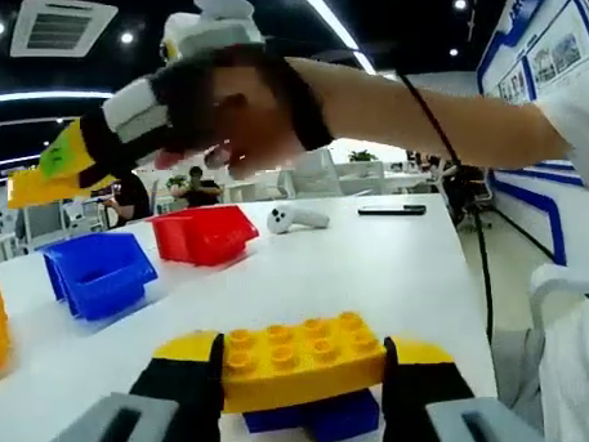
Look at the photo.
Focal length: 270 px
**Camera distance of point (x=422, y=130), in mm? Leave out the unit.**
196

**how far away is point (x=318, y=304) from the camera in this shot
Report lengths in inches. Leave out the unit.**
9.9

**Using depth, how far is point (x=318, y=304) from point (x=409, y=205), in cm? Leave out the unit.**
51.5

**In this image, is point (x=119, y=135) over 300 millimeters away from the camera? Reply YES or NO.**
NO

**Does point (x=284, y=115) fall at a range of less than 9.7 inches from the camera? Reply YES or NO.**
YES

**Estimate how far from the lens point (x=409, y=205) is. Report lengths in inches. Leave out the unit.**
26.4

